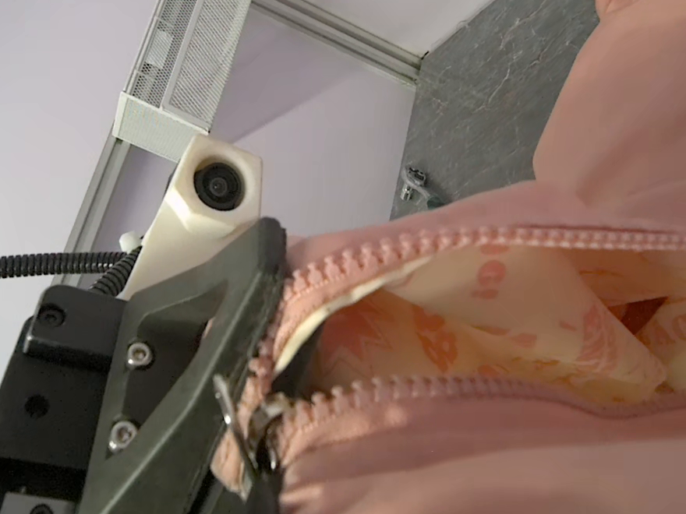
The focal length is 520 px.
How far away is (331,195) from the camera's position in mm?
767

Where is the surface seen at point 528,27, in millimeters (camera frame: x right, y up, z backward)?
(196, 234, -575)

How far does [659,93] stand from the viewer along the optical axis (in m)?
0.318

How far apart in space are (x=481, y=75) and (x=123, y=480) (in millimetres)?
615

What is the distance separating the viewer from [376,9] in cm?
76.1

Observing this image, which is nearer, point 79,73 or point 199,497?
point 199,497

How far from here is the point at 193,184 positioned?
196 mm

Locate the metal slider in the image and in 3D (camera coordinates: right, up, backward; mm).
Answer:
(264, 434), at (-15, -30, -98)

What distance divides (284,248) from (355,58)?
77.2cm

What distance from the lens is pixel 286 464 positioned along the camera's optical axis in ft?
0.302

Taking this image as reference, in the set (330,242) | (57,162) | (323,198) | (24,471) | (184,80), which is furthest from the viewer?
(323,198)

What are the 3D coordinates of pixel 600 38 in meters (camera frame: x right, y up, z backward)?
(0.175, 0.143, -0.373)

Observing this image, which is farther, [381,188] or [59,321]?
[381,188]

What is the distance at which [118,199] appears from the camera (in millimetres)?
642

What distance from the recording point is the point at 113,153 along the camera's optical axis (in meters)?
0.630

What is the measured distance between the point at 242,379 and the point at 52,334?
0.238 feet

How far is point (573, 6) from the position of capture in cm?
51.8

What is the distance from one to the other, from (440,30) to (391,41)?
0.266 ft
